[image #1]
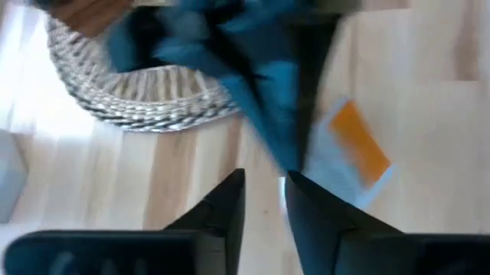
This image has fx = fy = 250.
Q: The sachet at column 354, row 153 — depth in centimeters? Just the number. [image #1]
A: 18.6
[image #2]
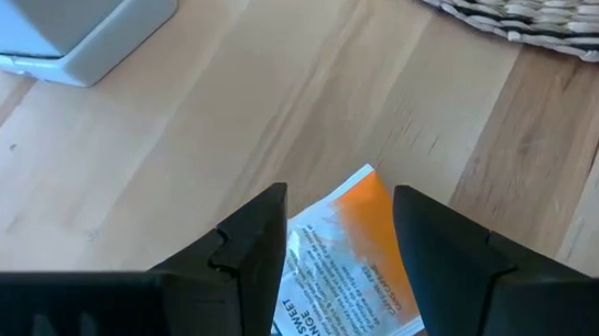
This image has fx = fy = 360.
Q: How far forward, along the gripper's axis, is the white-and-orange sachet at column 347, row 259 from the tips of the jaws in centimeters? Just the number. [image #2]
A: 2.3
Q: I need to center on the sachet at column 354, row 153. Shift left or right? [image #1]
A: right
